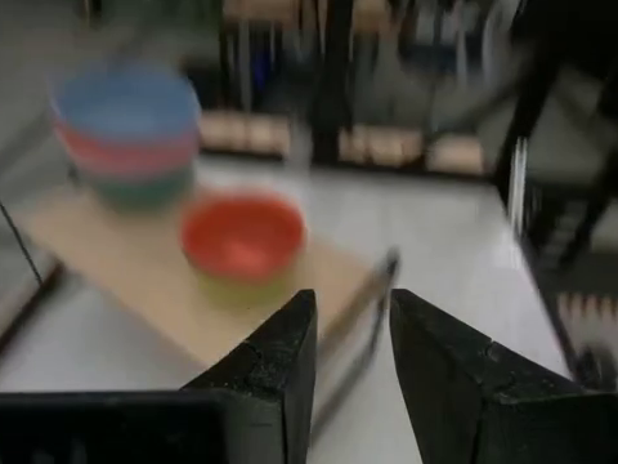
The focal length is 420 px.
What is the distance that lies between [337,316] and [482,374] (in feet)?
1.142

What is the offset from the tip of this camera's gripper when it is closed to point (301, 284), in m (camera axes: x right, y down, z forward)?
(-0.019, 0.034, 0.326)

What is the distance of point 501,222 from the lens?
78.4cm

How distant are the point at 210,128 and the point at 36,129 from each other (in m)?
1.939

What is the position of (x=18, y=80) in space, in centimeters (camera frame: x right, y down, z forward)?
(-193.6, -100.9, 279.3)

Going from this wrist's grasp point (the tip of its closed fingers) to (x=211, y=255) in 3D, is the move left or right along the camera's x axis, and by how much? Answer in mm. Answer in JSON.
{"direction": "left", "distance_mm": 105}

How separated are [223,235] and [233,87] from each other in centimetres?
213.2

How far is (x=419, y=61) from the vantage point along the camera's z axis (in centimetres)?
239.9

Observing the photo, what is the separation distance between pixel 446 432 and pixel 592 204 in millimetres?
963

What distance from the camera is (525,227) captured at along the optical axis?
77.7 centimetres

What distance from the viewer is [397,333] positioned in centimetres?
9.7

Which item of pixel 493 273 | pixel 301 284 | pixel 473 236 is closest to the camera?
pixel 301 284

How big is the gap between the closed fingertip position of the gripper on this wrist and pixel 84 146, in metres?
0.410

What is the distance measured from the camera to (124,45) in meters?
3.306

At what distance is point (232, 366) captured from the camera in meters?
0.066

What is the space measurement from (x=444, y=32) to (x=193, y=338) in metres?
2.457

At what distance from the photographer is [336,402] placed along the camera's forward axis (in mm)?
495

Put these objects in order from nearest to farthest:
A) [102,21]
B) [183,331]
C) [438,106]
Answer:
1. [183,331]
2. [438,106]
3. [102,21]

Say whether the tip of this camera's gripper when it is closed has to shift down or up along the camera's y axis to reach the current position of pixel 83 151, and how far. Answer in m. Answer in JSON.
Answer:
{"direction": "up", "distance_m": 0.102}

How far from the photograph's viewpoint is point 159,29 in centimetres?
365.2

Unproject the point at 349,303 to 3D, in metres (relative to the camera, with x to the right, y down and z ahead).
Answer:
(0.041, 0.072, 0.418)

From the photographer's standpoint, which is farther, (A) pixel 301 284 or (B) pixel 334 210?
(B) pixel 334 210

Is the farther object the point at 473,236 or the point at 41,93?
the point at 41,93

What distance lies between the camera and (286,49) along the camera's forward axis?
2.813 meters

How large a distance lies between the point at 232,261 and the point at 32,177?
2054 mm

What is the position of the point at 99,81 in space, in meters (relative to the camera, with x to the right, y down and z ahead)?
(-0.238, -0.170, 0.476)

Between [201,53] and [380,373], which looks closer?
[380,373]
